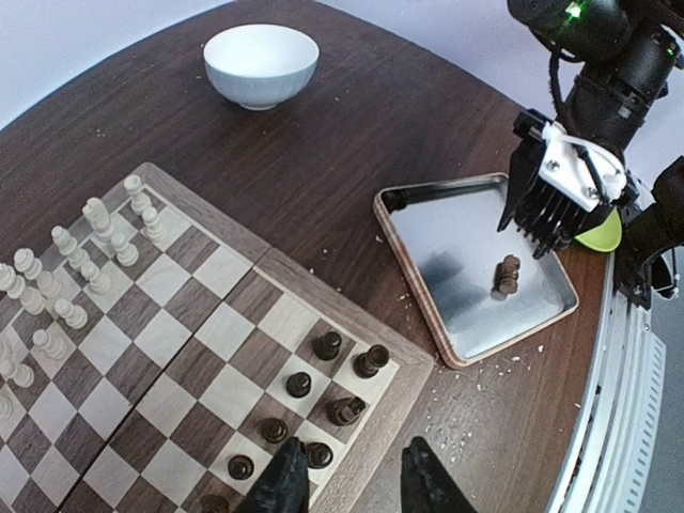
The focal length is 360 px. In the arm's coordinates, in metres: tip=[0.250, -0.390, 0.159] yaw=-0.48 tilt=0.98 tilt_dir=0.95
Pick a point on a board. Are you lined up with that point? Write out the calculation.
Board: at (131, 424)
Where the gripper would land if lowered vertically: (314, 457)
Gap right in the image ≈ -0.113 m
Gap up in the image ≈ 0.004 m
Image right, in the arm's axes = (cos(yaw), sin(yaw)) = (cos(-0.48), sin(-0.48)) = (0.887, -0.462)
Image up, in the arm's axes = (-sin(yaw), cos(yaw)) = (0.462, 0.887)
Move = gap right × image right + gap up × image up = -0.113 × (0.887, -0.462) + 0.004 × (0.462, 0.887) = (-0.098, 0.056) m
New position = tip + move = (0.250, -0.390) + (-0.098, 0.056) = (0.152, -0.334) m
Length of the move = √((-0.098)² + 0.056²) = 0.113 m
Lined up (within 0.02 m)? 0.113 ≥ 0.02, so no
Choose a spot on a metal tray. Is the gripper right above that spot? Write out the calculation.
Metal tray: at (447, 245)
Where the gripper would land if lowered vertically: (314, 457)
Gap right in the image ≈ 0.113 m
Gap up in the image ≈ 0.181 m
Image right, in the arm's axes = (cos(yaw), sin(yaw)) = (cos(-0.48), sin(-0.48)) = (0.887, -0.462)
Image up, in the arm's axes = (-sin(yaw), cos(yaw)) = (0.462, 0.887)
Move = gap right × image right + gap up × image up = 0.113 × (0.887, -0.462) + 0.181 × (0.462, 0.887) = (0.184, 0.108) m
New position = tip + move = (0.250, -0.390) + (0.184, 0.108) = (0.434, -0.282) m
Length of the move = √(0.184² + 0.108²) = 0.213 m
Lined up (within 0.02 m)? 0.213 ≥ 0.02, so no
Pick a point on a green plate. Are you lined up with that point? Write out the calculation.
Green plate: at (602, 239)
Where the gripper would land if lowered vertically: (314, 457)
Gap right in the image ≈ 0.343 m
Gap up in the image ≈ 0.225 m
Image right, in the arm's axes = (cos(yaw), sin(yaw)) = (cos(-0.48), sin(-0.48)) = (0.887, -0.462)
Image up, in the arm's axes = (-sin(yaw), cos(yaw)) = (0.462, 0.887)
Move = gap right × image right + gap up × image up = 0.343 × (0.887, -0.462) + 0.225 × (0.462, 0.887) = (0.408, 0.041) m
New position = tip + move = (0.250, -0.390) + (0.408, 0.041) = (0.658, -0.349) m
Length of the move = √(0.408² + 0.041²) = 0.410 m
Lined up (within 0.02 m)? 0.410 ≥ 0.02, so no
